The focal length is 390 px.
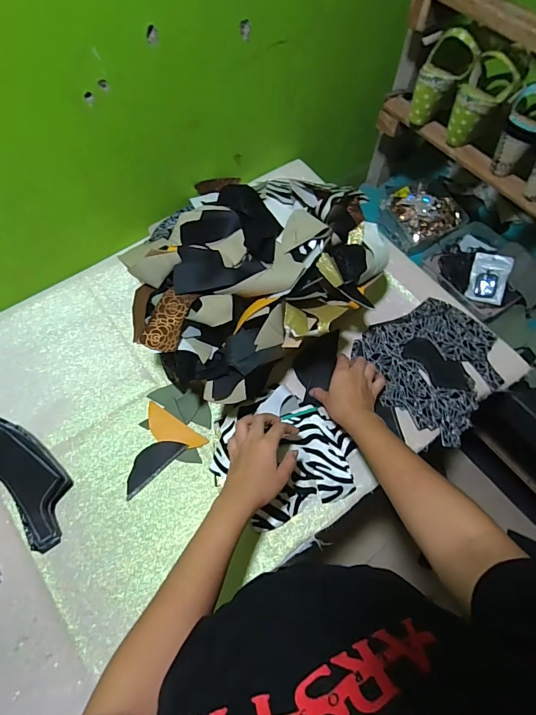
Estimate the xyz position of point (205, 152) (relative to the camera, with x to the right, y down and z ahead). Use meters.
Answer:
(-0.109, -0.361, 0.687)

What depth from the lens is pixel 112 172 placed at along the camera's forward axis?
608 millimetres

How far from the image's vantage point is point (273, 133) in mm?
746

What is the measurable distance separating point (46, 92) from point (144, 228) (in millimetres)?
268

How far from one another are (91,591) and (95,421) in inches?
9.02

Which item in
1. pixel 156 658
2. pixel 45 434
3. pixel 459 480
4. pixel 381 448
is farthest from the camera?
pixel 459 480

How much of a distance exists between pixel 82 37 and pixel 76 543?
2.086 feet

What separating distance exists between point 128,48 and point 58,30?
85mm

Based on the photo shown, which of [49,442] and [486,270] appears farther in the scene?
[486,270]

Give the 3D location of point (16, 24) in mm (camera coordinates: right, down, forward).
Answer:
(-267, -353, 414)

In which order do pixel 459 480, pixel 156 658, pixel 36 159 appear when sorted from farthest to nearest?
pixel 459 480 > pixel 36 159 > pixel 156 658

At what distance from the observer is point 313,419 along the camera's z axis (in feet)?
1.94

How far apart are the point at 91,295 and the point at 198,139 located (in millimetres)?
326

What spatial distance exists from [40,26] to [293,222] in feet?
1.18

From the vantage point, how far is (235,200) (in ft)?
1.86

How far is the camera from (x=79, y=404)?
61.8cm

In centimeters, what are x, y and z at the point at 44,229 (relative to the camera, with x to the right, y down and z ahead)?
(-35.8, -20.5, 62.4)

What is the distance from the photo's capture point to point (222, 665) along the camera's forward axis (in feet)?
0.79

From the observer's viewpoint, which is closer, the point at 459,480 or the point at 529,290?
the point at 529,290

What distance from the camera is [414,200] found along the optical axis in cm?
87.7

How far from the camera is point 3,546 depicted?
0.53m

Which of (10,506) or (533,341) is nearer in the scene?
(10,506)

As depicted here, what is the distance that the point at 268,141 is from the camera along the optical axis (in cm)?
75.3
